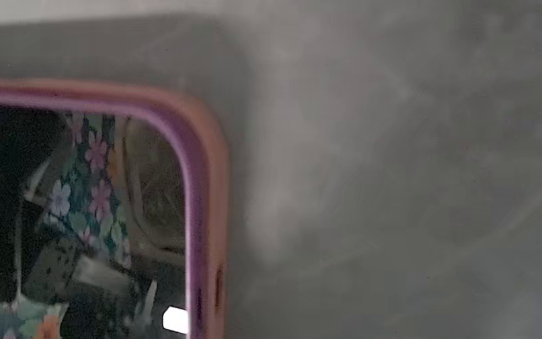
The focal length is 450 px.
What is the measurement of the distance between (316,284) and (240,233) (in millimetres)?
18

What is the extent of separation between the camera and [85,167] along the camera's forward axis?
0.086m

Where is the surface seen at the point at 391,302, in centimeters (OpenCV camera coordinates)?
(2.2, 2.4, 9.3)

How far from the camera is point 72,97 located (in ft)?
0.273

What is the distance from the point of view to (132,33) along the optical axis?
0.292 feet

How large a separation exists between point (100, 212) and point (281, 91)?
1.66 inches

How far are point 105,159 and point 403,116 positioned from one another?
54 millimetres

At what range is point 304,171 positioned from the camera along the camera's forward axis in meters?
0.089

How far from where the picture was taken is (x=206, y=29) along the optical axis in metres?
0.086

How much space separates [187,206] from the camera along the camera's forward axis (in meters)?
0.081

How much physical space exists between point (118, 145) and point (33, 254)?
0.115 ft

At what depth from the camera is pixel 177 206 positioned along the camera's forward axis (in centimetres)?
8.4

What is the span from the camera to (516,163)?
0.272 ft

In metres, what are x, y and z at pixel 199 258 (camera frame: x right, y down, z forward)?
(-0.014, 0.016, 0.084)

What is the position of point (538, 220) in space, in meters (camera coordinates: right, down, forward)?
(0.042, 0.008, 0.085)

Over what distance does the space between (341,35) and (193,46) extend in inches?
1.06

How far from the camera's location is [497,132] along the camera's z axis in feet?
0.270
